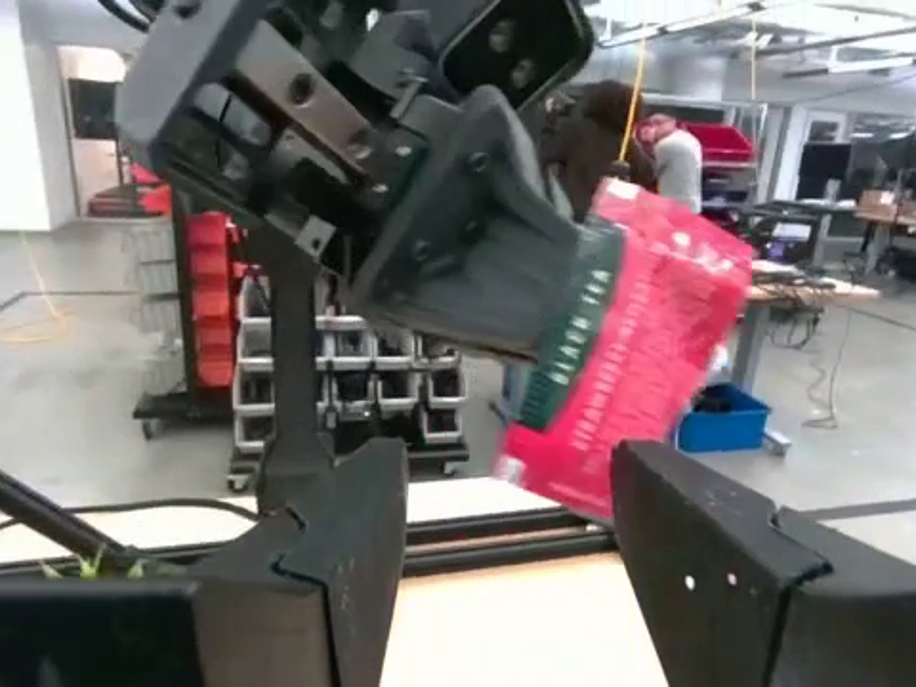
left/right shift for the red tea packet at column 661, row 279 (millimeters; count right as positive): 39
the red tea packet at column 661, row 279 z-depth (millimeters): 147
tool-frame up/down offset to the red tea packet at column 661, row 279 (millimeters; positive means up): 20
